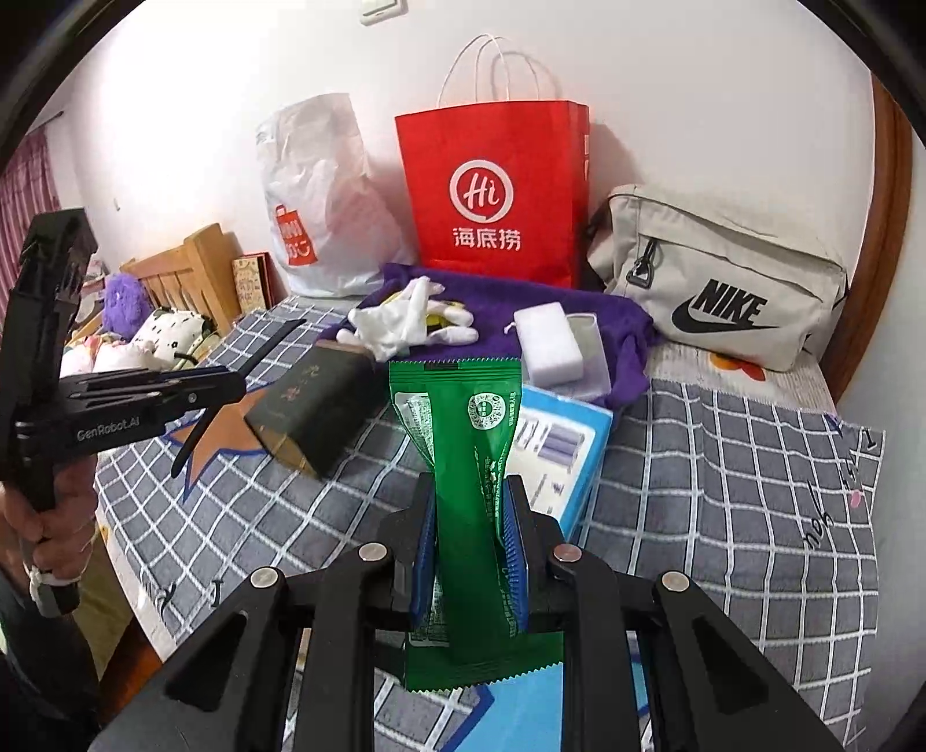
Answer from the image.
**Question:** If the two objects were slid sideways until they lined up along the camera's line of sight, which would block the other from view, the green packet at column 458, row 408 or the white foam block at column 551, row 353?
**Answer:** The green packet.

**Question:** Is the sign of range_to(the white foam block at column 551, row 353) minus range_to(the green packet at column 458, row 408) negative or positive?
**Answer:** Positive.

**Question:** Which half of the picture would contain the part of the purple towel at column 628, row 332, left or right, after a flip that keeps the left and right edges where they are?
**Answer:** Right.

